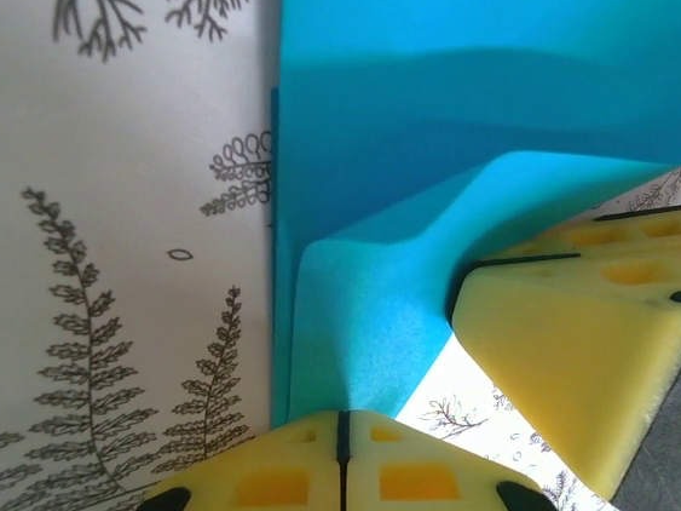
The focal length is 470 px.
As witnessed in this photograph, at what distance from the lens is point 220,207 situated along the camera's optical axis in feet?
0.21

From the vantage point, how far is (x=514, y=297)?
3.28 inches

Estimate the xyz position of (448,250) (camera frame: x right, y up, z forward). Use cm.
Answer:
(2.0, 0.1, 8.8)

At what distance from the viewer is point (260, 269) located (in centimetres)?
7.0

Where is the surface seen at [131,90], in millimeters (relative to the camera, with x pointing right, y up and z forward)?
(-23, 18, 52)

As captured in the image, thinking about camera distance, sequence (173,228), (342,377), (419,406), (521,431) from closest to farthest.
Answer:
(173,228)
(342,377)
(419,406)
(521,431)

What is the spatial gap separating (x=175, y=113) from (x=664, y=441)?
3.21 inches

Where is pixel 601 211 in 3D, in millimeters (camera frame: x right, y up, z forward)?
(66, 11, 120)

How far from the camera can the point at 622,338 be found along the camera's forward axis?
6.9cm

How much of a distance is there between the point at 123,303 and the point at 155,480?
0.107 feet

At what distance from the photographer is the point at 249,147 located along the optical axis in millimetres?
62

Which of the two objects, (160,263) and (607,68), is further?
(607,68)

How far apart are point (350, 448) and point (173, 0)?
0.07m

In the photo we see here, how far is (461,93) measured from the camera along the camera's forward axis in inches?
3.05

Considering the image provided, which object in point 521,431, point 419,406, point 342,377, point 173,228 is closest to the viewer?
point 173,228

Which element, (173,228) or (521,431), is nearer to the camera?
(173,228)

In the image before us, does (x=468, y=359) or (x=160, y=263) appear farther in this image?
(x=468, y=359)

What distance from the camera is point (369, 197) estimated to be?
0.07 meters

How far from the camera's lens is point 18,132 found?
4.7 cm

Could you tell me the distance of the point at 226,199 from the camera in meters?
0.06

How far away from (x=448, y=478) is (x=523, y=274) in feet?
0.12

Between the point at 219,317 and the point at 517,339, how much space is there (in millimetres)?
51

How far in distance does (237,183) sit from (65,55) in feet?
0.08
